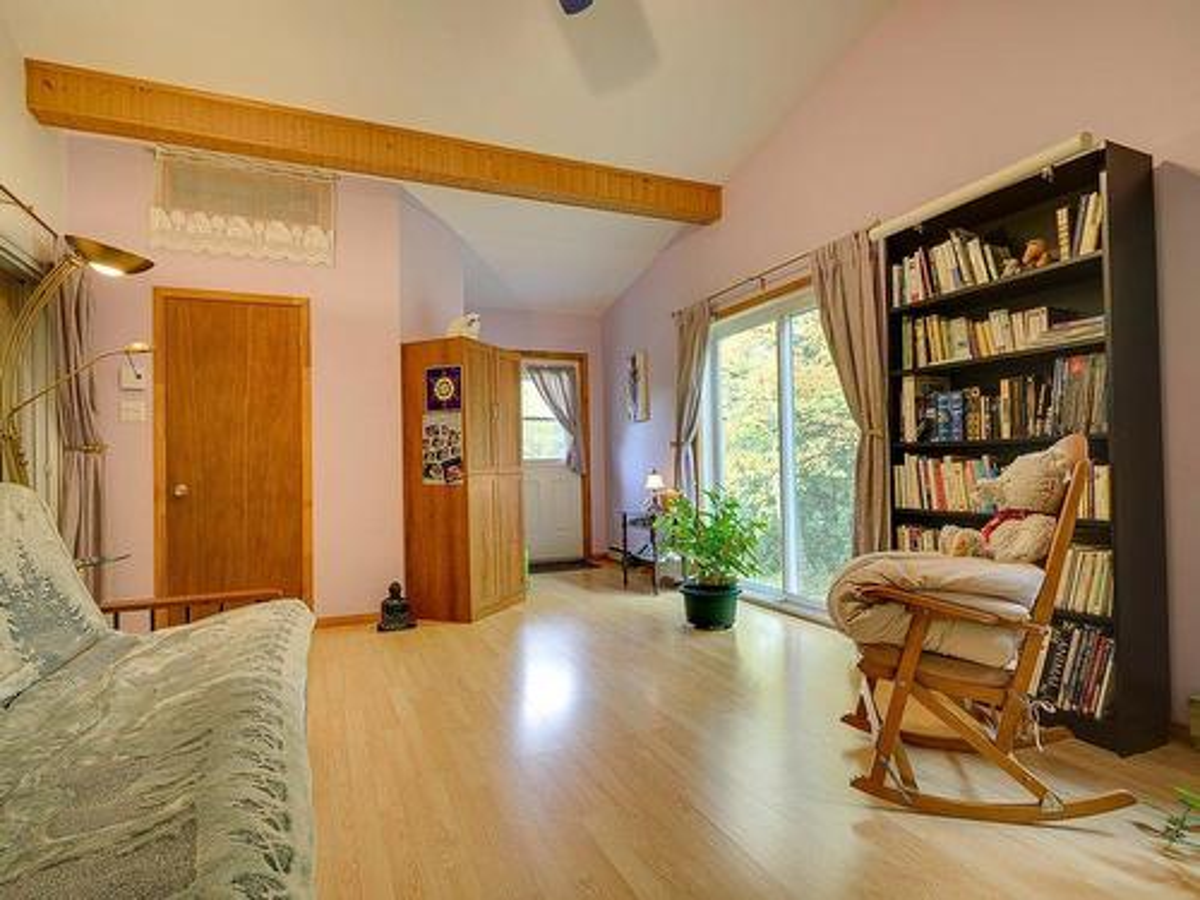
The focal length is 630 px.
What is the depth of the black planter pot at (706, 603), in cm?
371.7
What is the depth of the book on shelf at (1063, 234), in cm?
227.5
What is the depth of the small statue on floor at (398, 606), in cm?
389.8
